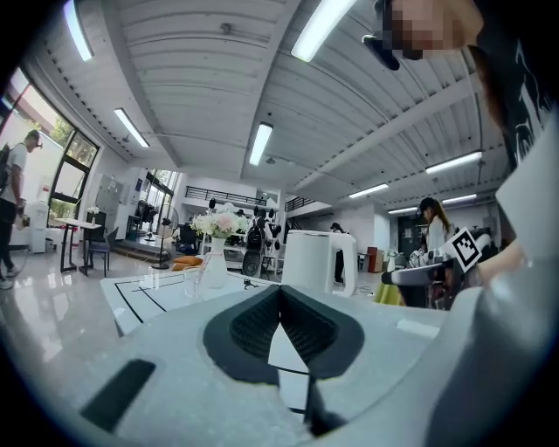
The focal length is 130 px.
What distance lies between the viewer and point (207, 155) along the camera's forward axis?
9.726 ft

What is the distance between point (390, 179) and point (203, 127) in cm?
476.2

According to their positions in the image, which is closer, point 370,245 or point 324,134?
point 324,134

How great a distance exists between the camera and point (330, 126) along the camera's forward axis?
6.098 feet

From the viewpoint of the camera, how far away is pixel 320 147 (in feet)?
8.063

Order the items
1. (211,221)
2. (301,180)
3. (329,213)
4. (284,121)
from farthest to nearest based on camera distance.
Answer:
1. (329,213)
2. (301,180)
3. (284,121)
4. (211,221)

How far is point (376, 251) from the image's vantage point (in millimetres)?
4514

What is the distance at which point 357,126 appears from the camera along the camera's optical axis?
172.1 centimetres

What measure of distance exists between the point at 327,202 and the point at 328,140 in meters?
2.948

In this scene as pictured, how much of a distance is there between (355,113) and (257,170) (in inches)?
113.04

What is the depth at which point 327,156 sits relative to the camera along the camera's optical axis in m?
2.695

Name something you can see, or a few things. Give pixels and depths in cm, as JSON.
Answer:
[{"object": "kettle", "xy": [310, 259], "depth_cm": 29.9}]

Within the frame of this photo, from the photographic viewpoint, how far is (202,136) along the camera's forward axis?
2.257 meters

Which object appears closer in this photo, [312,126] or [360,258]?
[312,126]

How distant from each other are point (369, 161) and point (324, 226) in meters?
4.008

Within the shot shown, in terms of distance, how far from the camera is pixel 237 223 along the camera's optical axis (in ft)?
1.705

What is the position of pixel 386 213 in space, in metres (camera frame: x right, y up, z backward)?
(4.945, 0.368, -5.143)

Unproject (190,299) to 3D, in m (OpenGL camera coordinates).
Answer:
(-0.273, -0.239, -0.324)
